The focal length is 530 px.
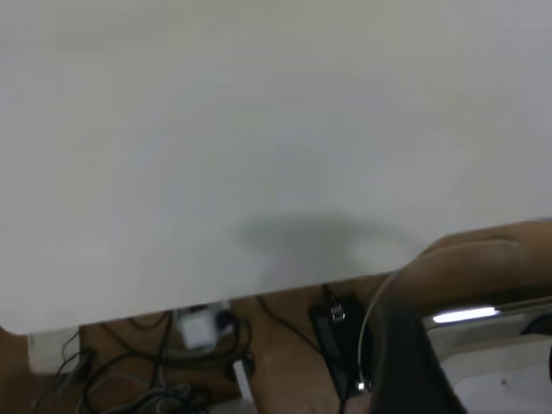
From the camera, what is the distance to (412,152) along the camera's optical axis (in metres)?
0.484

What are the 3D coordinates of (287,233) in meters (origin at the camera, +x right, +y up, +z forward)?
(0.005, -0.019, 0.496)

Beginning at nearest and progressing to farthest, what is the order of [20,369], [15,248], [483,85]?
[483,85] → [15,248] → [20,369]

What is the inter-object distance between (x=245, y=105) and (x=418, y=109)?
0.160 m

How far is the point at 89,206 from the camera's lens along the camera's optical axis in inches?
20.20

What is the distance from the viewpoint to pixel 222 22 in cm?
49.8

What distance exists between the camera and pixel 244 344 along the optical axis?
1.211 m

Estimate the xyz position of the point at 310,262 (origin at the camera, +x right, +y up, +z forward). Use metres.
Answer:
(0.026, -0.046, 0.494)

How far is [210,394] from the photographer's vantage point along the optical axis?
1.172 metres

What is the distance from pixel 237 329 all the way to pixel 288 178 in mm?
781

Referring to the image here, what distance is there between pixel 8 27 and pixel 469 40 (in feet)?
1.433

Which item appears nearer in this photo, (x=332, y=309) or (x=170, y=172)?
(x=170, y=172)

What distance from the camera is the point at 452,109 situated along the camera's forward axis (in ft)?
1.575

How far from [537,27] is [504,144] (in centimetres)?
10.7

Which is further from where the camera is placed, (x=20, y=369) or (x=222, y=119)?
(x=20, y=369)

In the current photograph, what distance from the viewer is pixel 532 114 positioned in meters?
0.474

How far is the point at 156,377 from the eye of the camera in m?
1.176

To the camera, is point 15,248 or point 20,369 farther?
point 20,369

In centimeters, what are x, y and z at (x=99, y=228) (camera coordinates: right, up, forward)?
(-17.6, -1.5, 51.2)

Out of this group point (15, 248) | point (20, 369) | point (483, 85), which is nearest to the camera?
point (483, 85)

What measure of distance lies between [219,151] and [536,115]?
0.945 ft

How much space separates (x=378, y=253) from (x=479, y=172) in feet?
0.378

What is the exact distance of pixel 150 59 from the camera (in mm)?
505
